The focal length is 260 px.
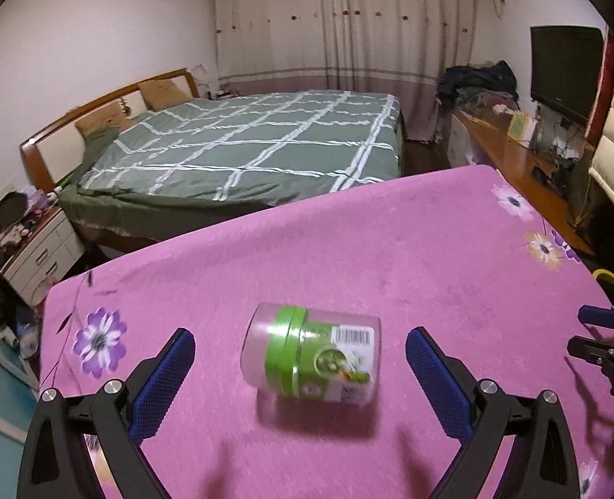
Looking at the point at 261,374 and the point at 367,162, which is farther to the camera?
the point at 367,162

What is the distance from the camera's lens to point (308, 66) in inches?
93.78

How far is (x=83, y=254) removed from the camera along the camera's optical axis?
1.27 meters

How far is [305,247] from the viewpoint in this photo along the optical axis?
226mm

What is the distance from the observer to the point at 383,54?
2.07 meters

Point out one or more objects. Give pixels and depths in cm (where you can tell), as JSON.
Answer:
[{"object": "clear plastic jar", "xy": [314, 354]}, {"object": "pink flowered tablecloth", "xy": [384, 256], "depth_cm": 21.9}, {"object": "wooden desk", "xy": [524, 163]}, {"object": "green plaid bed", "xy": [249, 146], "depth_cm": 97.9}]

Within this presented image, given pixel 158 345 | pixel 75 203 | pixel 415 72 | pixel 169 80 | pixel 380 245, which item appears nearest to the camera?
pixel 158 345

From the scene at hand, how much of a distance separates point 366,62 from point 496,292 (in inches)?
113.51

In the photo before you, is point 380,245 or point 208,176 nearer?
point 380,245

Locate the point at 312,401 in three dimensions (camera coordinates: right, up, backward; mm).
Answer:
(4, -93, -140)

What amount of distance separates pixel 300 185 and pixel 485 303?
55.3 cm

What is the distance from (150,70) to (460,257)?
282.5cm

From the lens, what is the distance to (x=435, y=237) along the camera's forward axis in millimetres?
234

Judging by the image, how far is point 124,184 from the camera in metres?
0.89

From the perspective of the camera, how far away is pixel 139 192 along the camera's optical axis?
844 millimetres

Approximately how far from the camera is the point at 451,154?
5.740ft

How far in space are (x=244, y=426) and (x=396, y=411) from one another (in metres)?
0.09

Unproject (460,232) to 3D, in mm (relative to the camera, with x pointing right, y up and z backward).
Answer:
(161, 19, -239)
